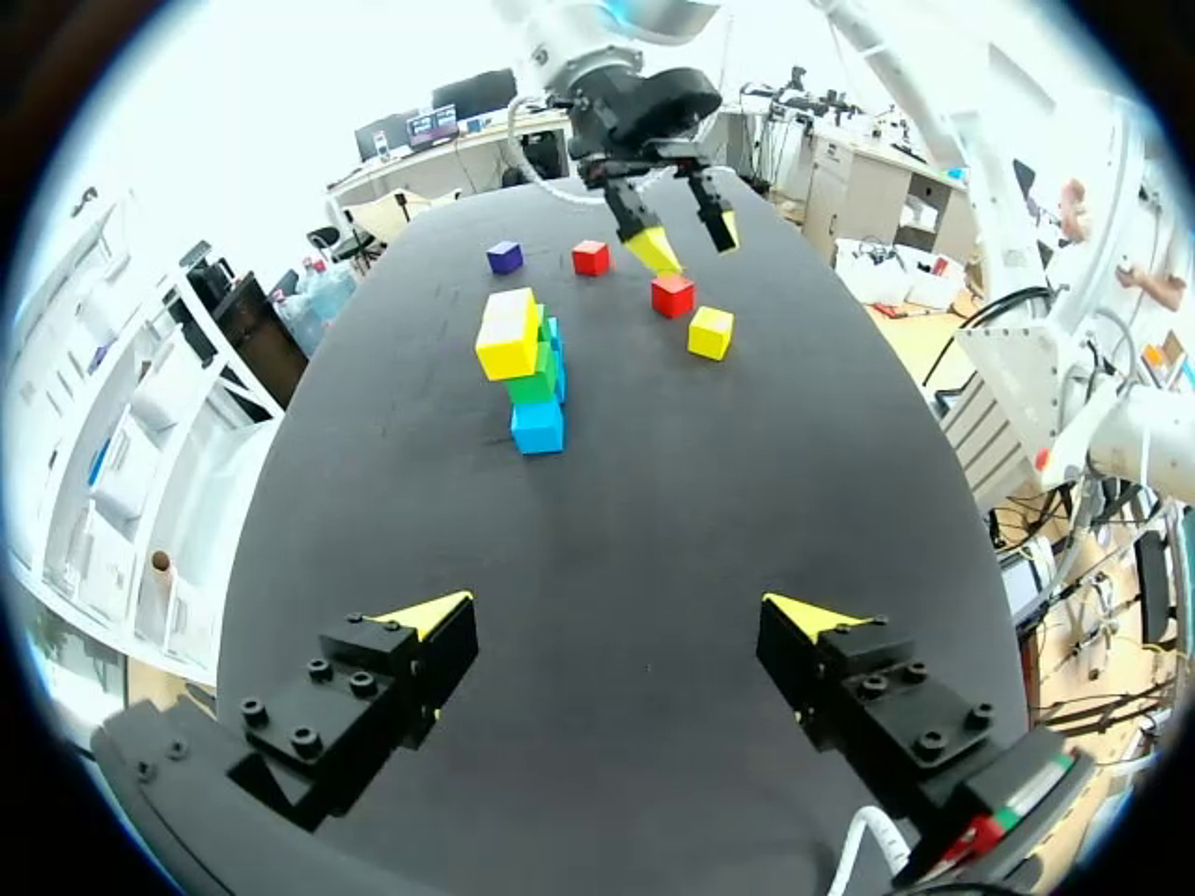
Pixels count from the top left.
Question: What's the minimum gripper opening that fits around the end blue cube seen at <536, 424>? Report lengths in cm. Roughly is fine.
Answer: Maybe 3 cm.

Question: ok so the yellow cube seen at <712, 327> and the purple cube seen at <505, 256>, which one is further away from the camera in this shot
Answer: The purple cube is further.

Question: what is distance of the end blue cube seen at <536, 424> to the camera
Report lengths in cm. Roughly is fine.
Answer: I'd say 26 cm.

